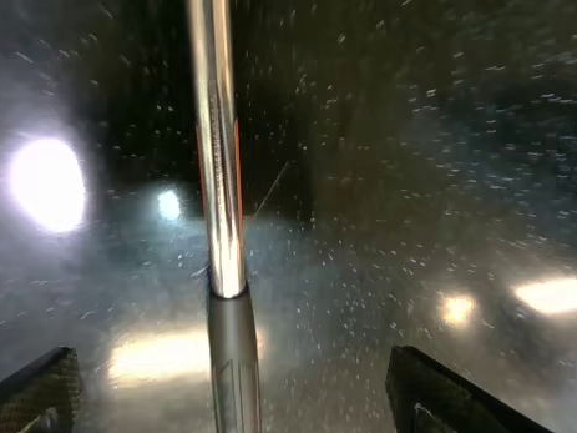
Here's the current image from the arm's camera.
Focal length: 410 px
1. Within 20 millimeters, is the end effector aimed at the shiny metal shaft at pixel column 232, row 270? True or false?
True
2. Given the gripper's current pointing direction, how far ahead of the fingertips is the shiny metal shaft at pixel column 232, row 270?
23 millimeters
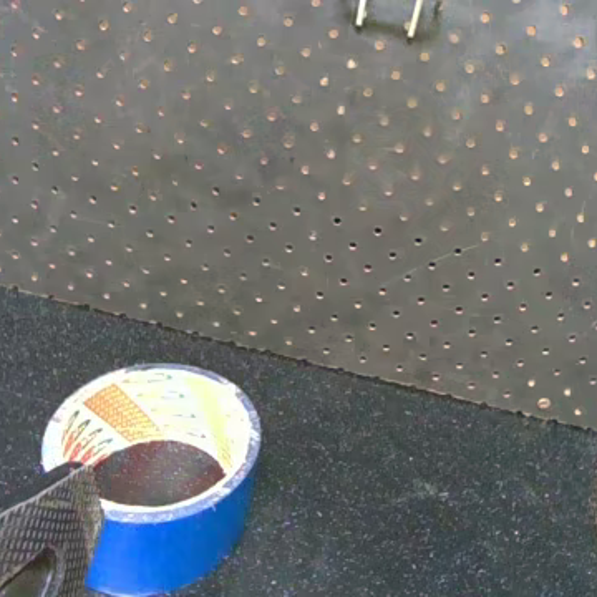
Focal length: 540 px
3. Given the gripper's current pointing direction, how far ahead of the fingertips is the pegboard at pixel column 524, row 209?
243 millimeters
